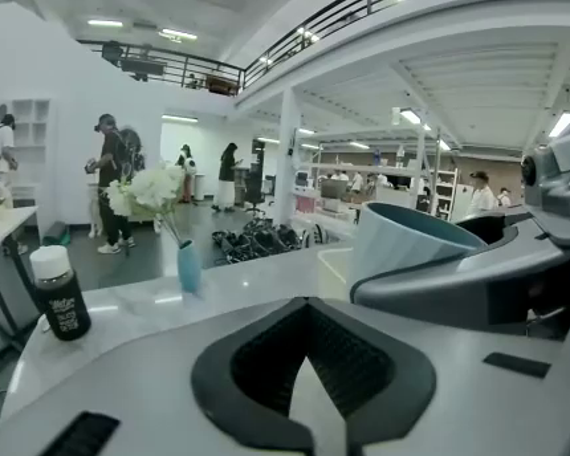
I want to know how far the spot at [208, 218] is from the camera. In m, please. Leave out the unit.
3.78

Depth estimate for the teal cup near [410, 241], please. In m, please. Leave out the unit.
0.08

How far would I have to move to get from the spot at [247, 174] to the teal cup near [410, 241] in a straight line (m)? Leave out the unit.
5.71

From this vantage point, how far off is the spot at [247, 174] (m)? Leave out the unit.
5.48

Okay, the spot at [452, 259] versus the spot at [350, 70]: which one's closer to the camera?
spot at [452, 259]

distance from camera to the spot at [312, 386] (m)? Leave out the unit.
0.27

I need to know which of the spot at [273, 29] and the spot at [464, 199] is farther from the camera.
spot at [464, 199]

